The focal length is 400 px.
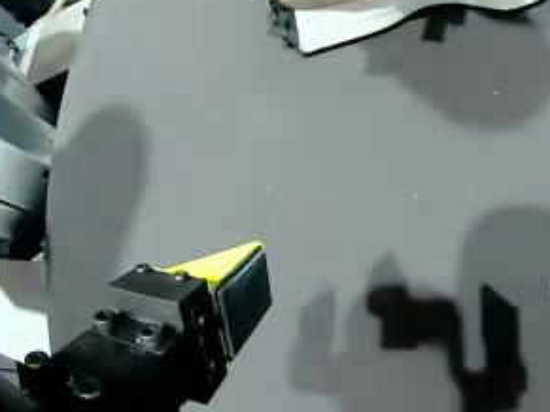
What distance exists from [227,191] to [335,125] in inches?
3.53

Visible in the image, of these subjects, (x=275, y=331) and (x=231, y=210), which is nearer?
(x=275, y=331)

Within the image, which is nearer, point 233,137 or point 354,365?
point 354,365

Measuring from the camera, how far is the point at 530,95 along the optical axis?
213 millimetres

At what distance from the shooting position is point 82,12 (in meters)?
0.823

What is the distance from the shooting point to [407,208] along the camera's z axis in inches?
9.22

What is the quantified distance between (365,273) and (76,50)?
1.324ft

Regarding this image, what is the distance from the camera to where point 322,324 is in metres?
0.242

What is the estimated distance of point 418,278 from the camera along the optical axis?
224mm

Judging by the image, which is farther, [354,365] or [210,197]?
[210,197]

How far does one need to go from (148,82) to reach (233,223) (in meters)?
0.163

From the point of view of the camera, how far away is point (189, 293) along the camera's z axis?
8.2cm

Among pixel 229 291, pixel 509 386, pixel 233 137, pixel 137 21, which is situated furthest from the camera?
pixel 137 21

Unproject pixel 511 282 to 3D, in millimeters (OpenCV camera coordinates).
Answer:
(130, 51, 201)

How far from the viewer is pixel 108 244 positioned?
1.058ft

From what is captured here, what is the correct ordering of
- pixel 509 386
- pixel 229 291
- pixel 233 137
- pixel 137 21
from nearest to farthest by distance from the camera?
pixel 229 291
pixel 509 386
pixel 233 137
pixel 137 21

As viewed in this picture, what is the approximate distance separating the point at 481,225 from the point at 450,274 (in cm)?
3.5

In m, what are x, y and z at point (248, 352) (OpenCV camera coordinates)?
(-0.023, 0.097, 0.257)

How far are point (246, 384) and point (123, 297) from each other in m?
0.198

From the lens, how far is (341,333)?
23.6cm

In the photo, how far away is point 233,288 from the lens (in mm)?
99

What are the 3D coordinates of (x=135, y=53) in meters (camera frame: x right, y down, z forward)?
(-0.148, -0.137, 0.365)

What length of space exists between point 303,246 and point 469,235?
103mm
